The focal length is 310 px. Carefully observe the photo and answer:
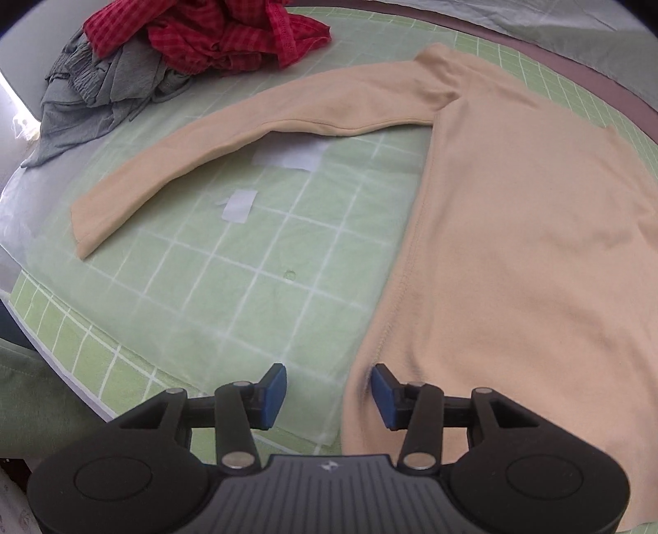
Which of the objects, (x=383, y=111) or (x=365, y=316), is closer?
(x=365, y=316)

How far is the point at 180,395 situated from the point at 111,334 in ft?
0.487

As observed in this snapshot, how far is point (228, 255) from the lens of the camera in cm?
20.2

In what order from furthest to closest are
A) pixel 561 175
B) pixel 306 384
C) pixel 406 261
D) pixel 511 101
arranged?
pixel 511 101 → pixel 561 175 → pixel 406 261 → pixel 306 384

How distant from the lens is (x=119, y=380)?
174 mm

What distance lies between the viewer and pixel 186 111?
10.75 inches

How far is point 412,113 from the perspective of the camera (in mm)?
246

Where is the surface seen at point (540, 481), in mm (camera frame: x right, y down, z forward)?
(45, 39, 45)

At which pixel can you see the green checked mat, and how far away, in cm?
[231,295], 19.2 cm

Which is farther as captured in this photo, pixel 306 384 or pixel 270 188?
pixel 270 188

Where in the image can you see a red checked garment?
(213, 32)

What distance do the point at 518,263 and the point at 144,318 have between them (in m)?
0.271

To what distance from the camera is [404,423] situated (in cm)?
10.2

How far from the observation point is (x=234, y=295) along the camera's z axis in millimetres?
192

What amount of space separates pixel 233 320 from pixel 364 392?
0.091 meters

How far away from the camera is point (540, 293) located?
179 mm

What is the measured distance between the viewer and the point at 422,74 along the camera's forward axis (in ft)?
0.901

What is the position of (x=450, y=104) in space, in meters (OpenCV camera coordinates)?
(0.123, -0.195, 0.244)

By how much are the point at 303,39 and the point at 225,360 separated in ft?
1.321
